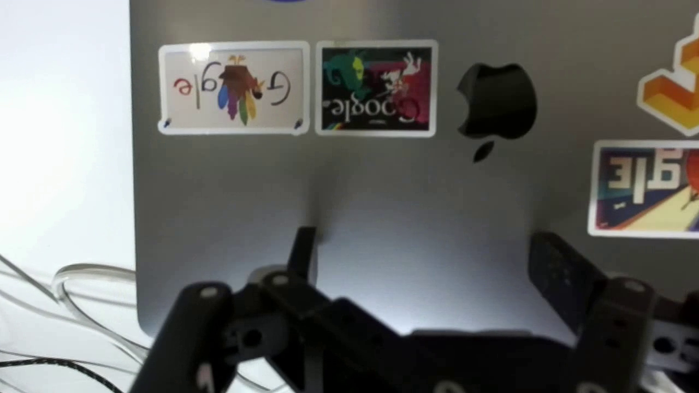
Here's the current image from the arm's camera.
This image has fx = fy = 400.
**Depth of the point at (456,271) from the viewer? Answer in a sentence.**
The image puts the point at (456,271) at a depth of 16.5 cm.

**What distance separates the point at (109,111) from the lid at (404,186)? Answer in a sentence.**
The actual distance between the point at (109,111) and the lid at (404,186) is close to 21.7 cm.

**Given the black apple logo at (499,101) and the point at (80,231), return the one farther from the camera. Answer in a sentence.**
Of the two, the black apple logo at (499,101) and the point at (80,231), the farther is the point at (80,231).

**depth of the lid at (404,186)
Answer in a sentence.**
The lid at (404,186) sits 16.3 cm from the camera.

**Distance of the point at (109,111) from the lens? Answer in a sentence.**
The distance from the camera to the point at (109,111) is 26.7 cm.

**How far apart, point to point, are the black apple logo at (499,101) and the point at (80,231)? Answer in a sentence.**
Measured in 3D, the distance from the black apple logo at (499,101) to the point at (80,231) is 35.8 cm.

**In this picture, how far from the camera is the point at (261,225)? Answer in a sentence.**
The camera's distance to the point at (261,225) comes out to 17.4 cm.

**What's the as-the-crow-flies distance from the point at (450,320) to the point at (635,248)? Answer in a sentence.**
As the crow flies, the point at (450,320) to the point at (635,248) is 7.6 cm.

